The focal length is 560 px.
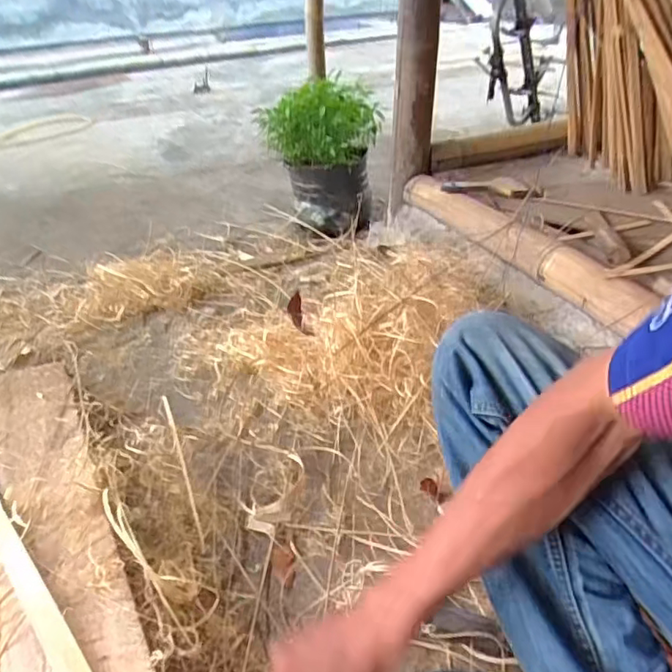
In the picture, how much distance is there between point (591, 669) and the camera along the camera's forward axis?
0.455 m

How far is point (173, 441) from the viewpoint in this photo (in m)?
0.791

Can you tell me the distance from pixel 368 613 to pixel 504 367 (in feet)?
0.776

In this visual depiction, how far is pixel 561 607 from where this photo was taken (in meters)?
0.476

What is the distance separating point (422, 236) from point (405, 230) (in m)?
0.057

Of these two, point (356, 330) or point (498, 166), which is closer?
point (356, 330)

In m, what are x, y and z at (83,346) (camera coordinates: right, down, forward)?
(-0.497, 0.021, 1.091)

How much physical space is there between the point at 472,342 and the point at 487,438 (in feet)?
0.292

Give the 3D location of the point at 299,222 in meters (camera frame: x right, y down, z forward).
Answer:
(-0.106, -0.326, 1.599)

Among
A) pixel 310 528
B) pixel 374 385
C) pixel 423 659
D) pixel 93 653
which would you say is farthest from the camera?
pixel 374 385

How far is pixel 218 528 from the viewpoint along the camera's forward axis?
2.465ft

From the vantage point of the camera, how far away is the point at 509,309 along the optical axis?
1.041 metres

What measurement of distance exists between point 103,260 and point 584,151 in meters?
1.159

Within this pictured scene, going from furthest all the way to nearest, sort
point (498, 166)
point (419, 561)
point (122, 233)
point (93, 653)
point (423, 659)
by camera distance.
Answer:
point (122, 233) → point (498, 166) → point (423, 659) → point (93, 653) → point (419, 561)

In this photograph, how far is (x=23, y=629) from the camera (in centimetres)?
54.8

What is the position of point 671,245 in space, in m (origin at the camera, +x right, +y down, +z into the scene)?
(0.599, -0.161, 0.991)

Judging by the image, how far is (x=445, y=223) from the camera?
126.9cm

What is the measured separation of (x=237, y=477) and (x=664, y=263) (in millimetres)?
778

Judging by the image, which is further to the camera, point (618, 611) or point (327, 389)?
point (327, 389)

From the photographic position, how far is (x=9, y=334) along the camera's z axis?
1.176 metres

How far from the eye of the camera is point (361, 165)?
150.5 centimetres

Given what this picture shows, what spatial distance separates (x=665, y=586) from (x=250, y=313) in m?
0.890

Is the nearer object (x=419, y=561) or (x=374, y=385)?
(x=419, y=561)
